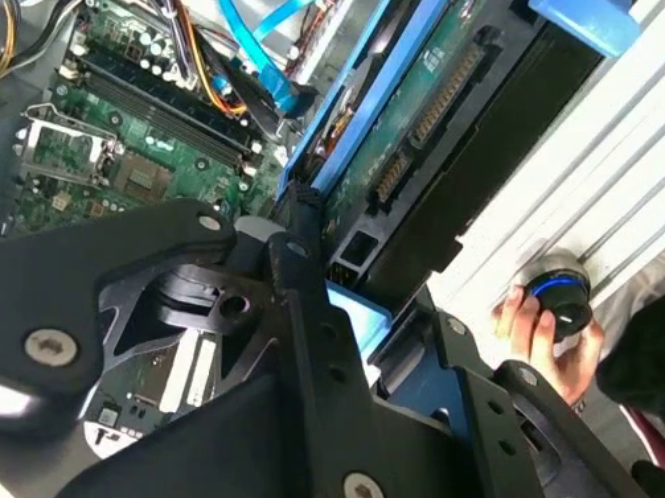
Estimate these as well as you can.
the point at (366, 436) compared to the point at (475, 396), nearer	The point at (366, 436).
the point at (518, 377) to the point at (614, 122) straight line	39.8 cm.
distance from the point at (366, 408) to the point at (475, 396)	2.7 cm.
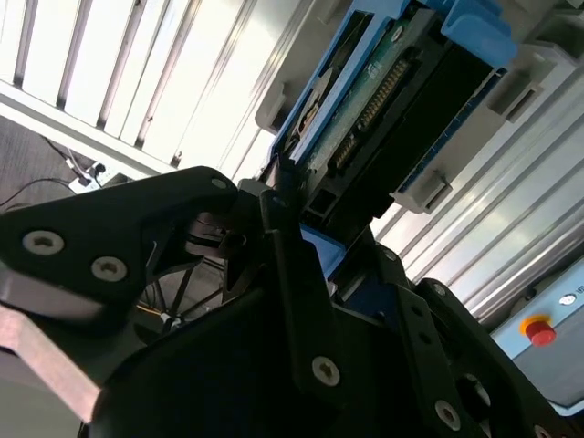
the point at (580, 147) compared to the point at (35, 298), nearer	The point at (35, 298).
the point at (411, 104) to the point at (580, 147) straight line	36.7 cm.
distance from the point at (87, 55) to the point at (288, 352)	36.4 cm.
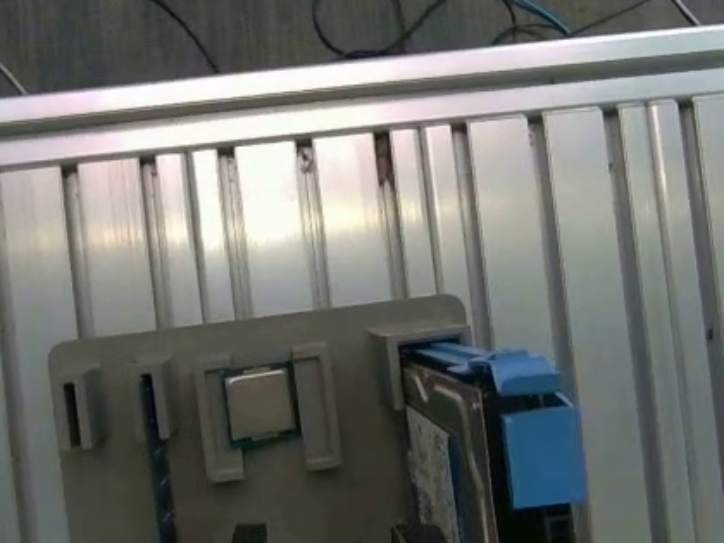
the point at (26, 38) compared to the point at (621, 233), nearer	The point at (621, 233).
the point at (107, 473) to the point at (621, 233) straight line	28.8 cm.
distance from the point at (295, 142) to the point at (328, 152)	1.8 cm.
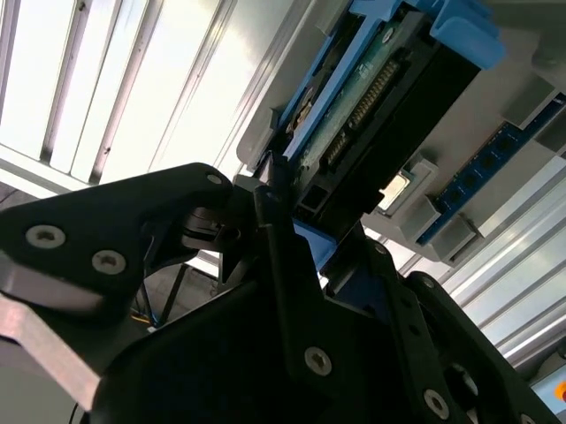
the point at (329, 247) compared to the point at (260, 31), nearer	The point at (329, 247).
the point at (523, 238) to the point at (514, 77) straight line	15.1 cm.
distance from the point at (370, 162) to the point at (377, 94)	2.0 cm.
